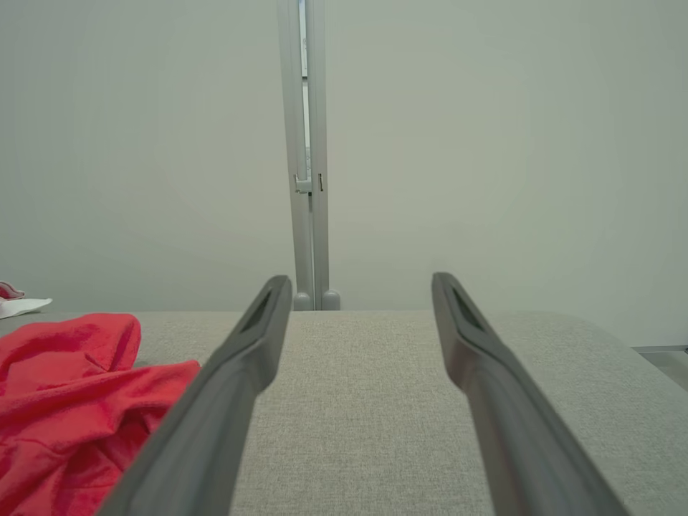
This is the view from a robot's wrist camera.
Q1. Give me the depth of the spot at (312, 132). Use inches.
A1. 26.9 inches

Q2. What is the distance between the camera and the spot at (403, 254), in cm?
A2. 77.9 centimeters

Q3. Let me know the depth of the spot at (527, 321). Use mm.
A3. 466 millimeters

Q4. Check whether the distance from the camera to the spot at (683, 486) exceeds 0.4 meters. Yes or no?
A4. no

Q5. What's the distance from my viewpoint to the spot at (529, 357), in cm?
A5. 38.3 centimeters

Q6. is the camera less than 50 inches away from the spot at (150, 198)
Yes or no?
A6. yes

